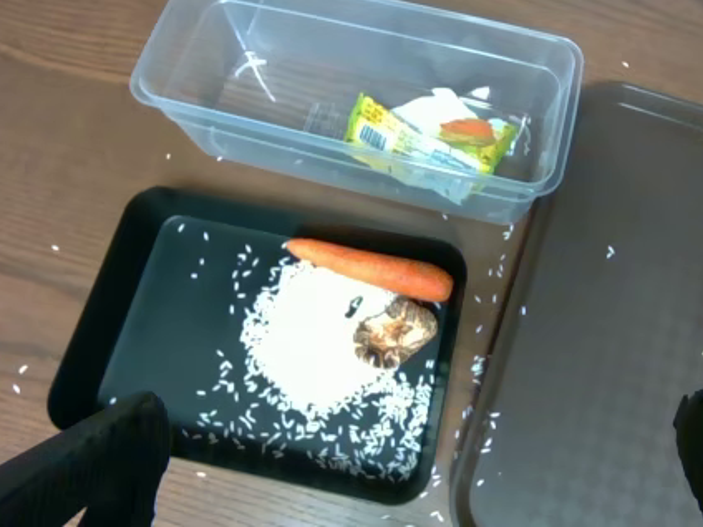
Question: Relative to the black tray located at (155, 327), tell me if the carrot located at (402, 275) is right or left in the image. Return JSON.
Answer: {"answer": "right"}

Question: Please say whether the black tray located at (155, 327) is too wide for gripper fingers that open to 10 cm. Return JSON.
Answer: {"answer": true}

